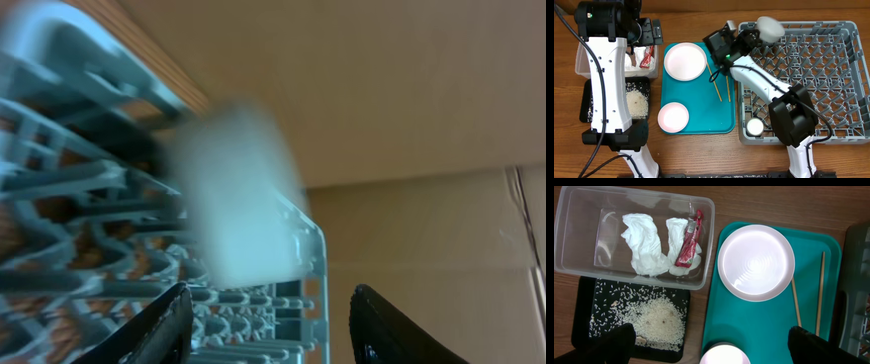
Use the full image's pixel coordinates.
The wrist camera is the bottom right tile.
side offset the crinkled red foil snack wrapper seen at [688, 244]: left by 55 mm
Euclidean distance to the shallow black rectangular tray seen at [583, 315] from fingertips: 439 mm
